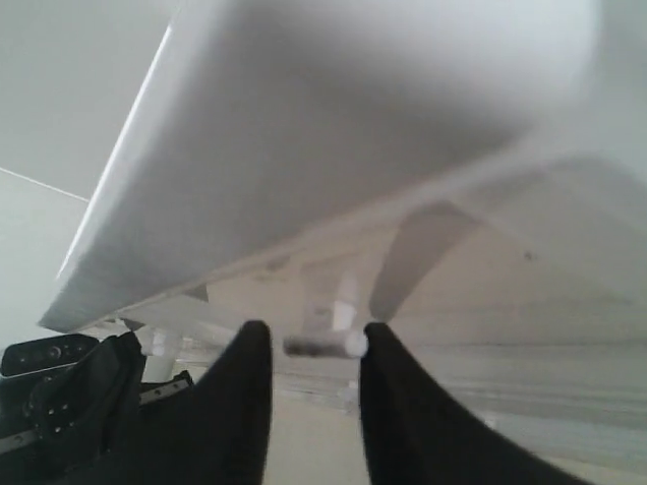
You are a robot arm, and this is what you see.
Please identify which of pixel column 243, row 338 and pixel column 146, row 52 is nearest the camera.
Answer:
pixel column 243, row 338
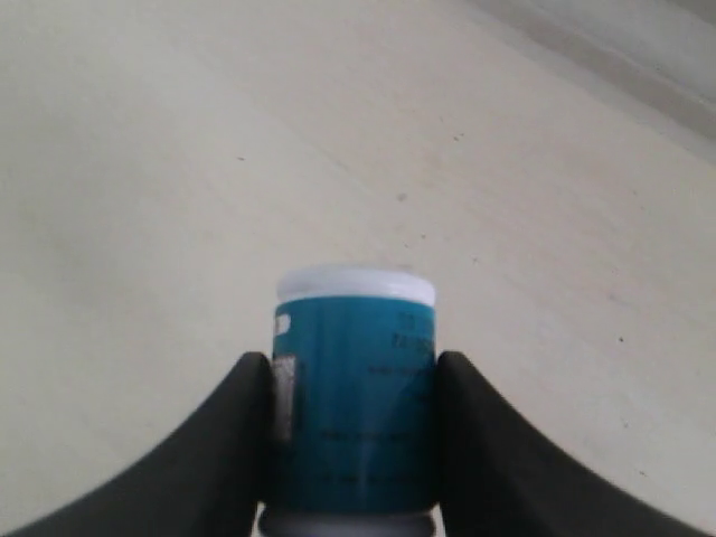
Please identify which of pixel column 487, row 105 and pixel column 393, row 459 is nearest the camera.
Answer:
pixel column 393, row 459
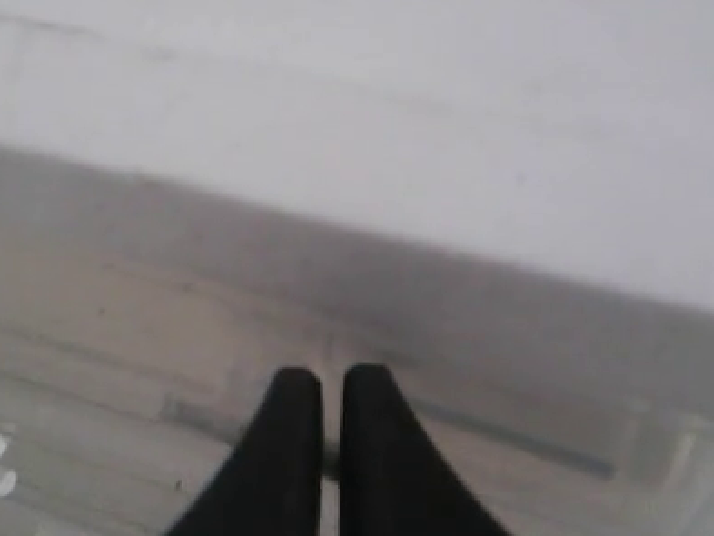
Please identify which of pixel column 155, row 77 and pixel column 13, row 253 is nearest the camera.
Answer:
pixel column 155, row 77
